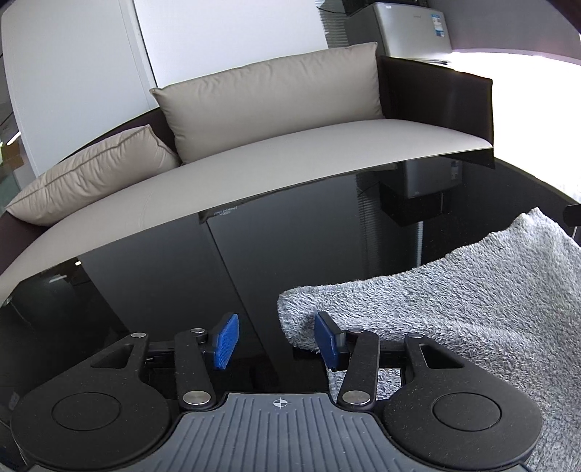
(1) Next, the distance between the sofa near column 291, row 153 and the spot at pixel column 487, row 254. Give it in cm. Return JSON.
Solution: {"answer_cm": 63.0}
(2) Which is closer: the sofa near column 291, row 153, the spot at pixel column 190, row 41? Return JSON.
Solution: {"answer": "sofa near column 291, row 153"}
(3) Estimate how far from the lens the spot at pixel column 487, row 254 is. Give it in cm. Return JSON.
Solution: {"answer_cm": 18.2}
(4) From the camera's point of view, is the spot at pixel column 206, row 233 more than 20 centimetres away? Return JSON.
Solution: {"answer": true}
